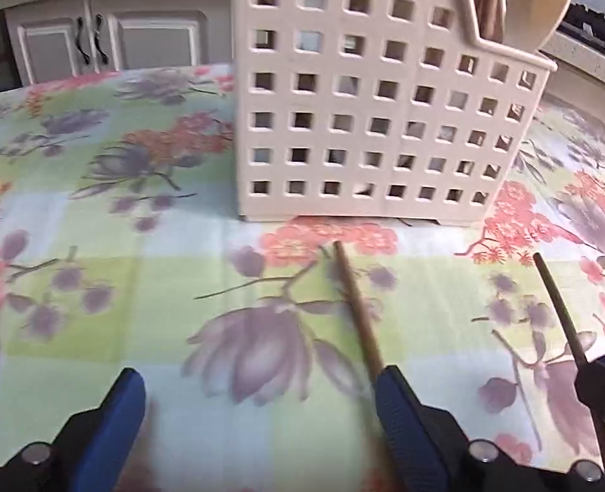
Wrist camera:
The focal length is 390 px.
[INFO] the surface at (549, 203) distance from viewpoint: 257 mm
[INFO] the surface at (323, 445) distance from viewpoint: 127 mm
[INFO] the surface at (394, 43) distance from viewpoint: 141 mm
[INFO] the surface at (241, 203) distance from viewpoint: 192 mm
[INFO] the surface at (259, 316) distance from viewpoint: 163 mm
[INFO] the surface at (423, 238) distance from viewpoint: 209 mm
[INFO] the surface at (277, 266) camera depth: 184 mm
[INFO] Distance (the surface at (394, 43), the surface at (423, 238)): 106 mm
